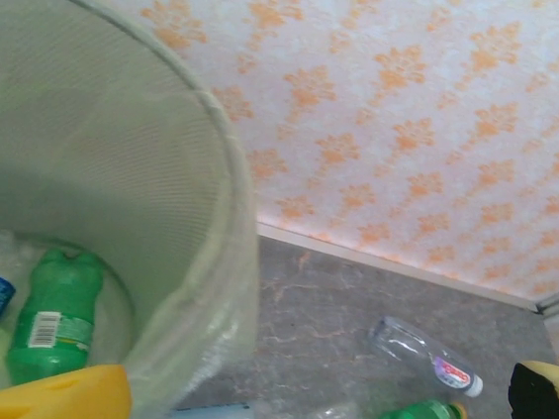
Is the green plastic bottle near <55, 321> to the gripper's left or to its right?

Left, as far as I can tell.

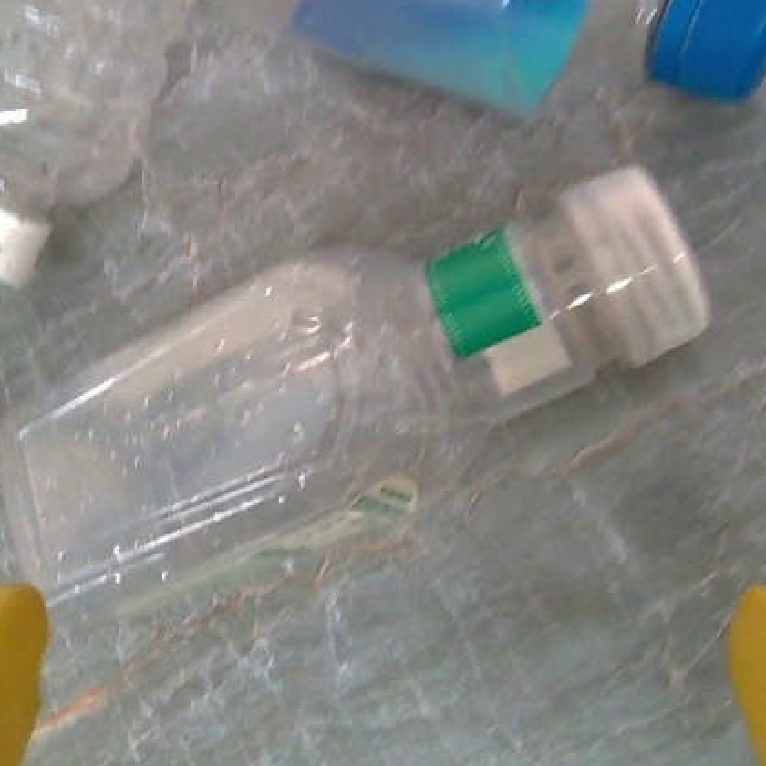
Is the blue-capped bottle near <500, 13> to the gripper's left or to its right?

Right, as far as I can tell.

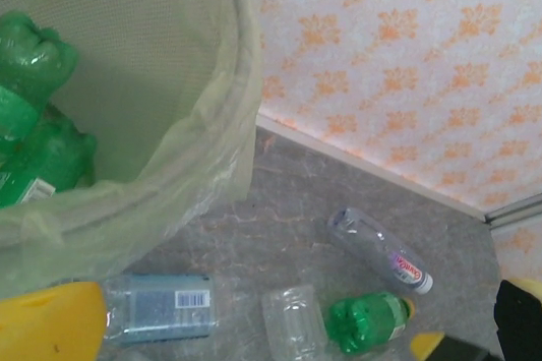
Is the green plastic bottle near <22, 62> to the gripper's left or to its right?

Left, as far as I can tell.

